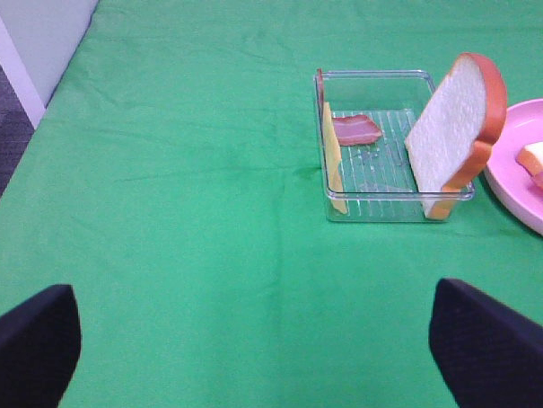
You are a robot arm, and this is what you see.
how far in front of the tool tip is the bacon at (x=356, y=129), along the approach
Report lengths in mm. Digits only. 407
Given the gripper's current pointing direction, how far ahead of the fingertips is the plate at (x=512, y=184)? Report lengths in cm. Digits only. 32.5
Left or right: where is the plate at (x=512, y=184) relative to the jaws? right
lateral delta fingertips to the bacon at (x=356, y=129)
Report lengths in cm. right: 12.5
